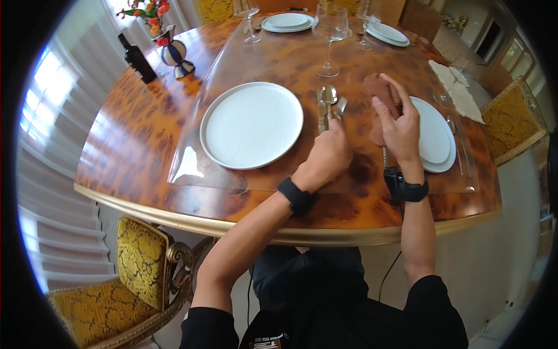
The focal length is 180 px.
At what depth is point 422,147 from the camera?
331 millimetres

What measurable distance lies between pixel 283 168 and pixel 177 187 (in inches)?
10.23

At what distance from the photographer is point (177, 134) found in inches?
16.37

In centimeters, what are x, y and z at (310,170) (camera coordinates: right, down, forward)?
(3.1, -0.5, 26.6)

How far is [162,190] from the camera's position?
1.196ft

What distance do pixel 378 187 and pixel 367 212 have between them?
5.9 cm

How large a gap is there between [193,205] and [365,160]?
0.388 meters

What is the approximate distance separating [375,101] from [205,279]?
39.2 cm

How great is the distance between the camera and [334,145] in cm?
28.3

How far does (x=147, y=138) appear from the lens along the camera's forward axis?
42.5cm

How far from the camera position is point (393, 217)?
1.048 ft

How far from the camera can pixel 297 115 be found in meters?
0.367

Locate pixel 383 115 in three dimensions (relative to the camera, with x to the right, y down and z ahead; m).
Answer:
(0.148, -0.092, 0.241)

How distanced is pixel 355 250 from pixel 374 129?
420 millimetres

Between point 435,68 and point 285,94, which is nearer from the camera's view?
point 285,94

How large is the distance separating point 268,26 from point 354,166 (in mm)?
673

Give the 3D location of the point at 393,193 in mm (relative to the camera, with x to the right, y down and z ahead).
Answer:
(201, 39, 303)

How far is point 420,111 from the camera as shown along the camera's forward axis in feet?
1.184

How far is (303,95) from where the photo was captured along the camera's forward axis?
429 mm
